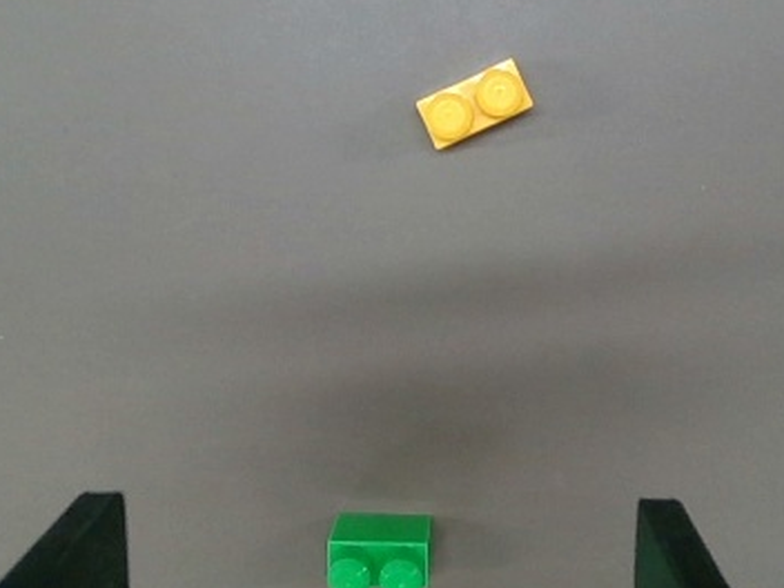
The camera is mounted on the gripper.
1. Should the TCP slide left or right to align with the green brick at (377,546)?
left
2. Need to align with the small yellow-orange plastic block at (457,112): what's my horizontal and vertical correction? Measure in cm. Round it.
right: 2 centimetres / up: 8 centimetres
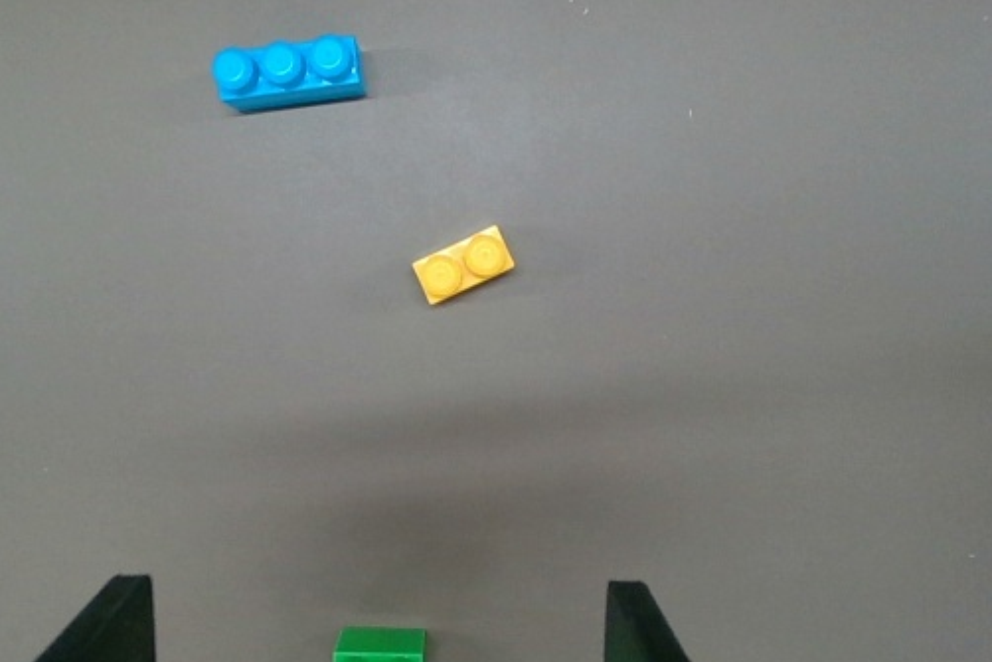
3. Should the TCP slide left or right to align with the green brick at (376,657)?
left
4. Need to align with the small yellow-orange plastic block at (477,257): what's my horizontal and vertical correction? Measure in cm. Round it.
right: 4 centimetres / up: 6 centimetres
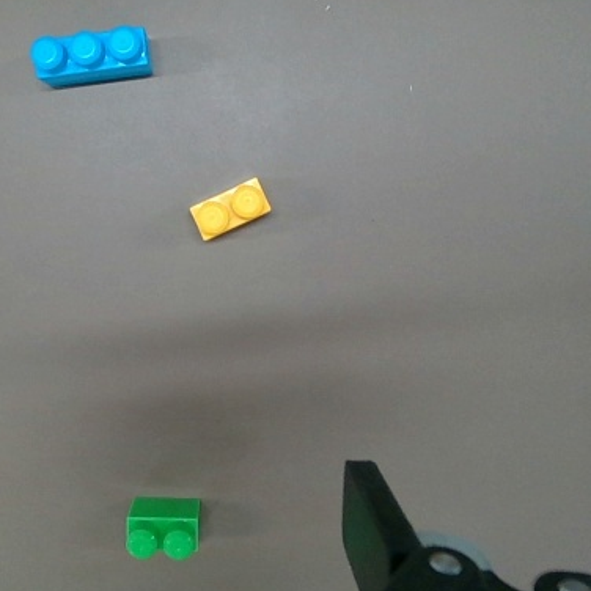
5. Should the TCP slide left or right to align with the green brick at (167,524)?
left
6. Need to align with the small yellow-orange plastic block at (241,203): what's my horizontal and vertical correction? Measure in cm. Round it.
right: 4 centimetres / up: 6 centimetres
